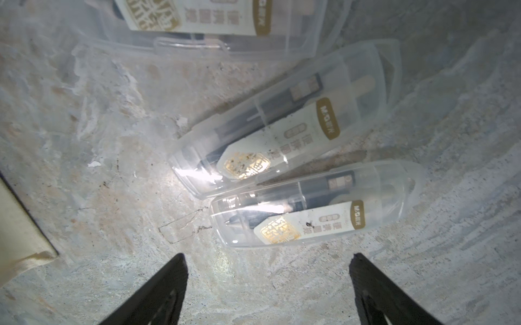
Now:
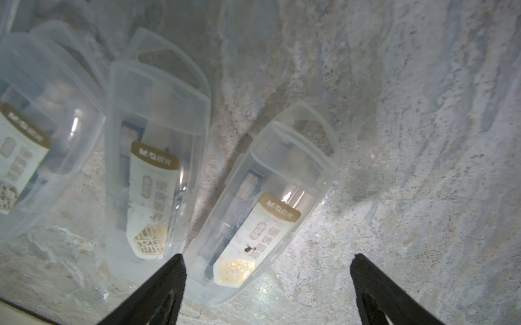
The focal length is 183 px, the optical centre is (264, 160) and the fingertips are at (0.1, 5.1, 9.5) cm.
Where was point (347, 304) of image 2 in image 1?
[300, 300]
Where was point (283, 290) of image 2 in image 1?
[269, 265]
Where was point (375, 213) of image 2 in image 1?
[377, 254]
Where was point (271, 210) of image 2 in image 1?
[352, 212]
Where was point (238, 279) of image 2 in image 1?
[274, 239]
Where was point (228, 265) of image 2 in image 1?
[280, 225]
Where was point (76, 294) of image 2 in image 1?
[57, 138]
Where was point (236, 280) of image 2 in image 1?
[271, 239]
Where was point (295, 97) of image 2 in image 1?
[411, 157]
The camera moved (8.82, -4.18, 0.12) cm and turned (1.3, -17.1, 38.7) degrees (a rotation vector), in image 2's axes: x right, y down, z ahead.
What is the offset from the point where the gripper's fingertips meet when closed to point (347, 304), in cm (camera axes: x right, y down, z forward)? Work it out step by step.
In image 1: (300, 300)
Lens distortion: small
Corrected for the turn = (300, 300) rotated by (-1.3, 17.1, -38.7) degrees = (464, 250)
Disparity in x = 464 - 347 = 117 px
Pixels from centre = 464 - 264 = 200 px
Depth = (focal length × move right - pixels from centre × move ahead) / disparity = (183 × 8.82 - 200 × 0.12) / 117 = (1614.06 - 24) / 117 = 1590.06 / 117 = 13.6 cm
Right of the camera ≈ 6.2 cm
Down from the camera ≈ 10.0 cm
From the fingertips = (right, down, depth) - fingertips = (6.2, 10.0, 13.6) - (0.1, 5.1, 9.5) = (6.1, 4.9, 4.1) cm
Between the fingers? no
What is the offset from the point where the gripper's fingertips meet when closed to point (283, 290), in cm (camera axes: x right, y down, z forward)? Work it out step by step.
In image 1: (269, 265)
Lens distortion: small
Corrected for the turn = (269, 265) rotated by (-1.3, 17.1, -38.7) degrees = (399, 234)
Disparity in x = 399 - 283 = 116 px
Pixels from centre = 399 - 264 = 135 px
Depth = (focal length × move right - pixels from centre × move ahead) / disparity = (183 × 8.82 - 135 × 0.12) / 116 = (1614.06 - 16.2) / 116 = 1597.86 / 116 = 13.8 cm
Right of the camera ≈ 1.5 cm
Down from the camera ≈ 9.2 cm
From the fingertips = (right, down, depth) - fingertips = (1.5, 9.2, 13.8) - (0.1, 5.1, 9.5) = (1.4, 4.1, 4.3) cm
Between the fingers? no
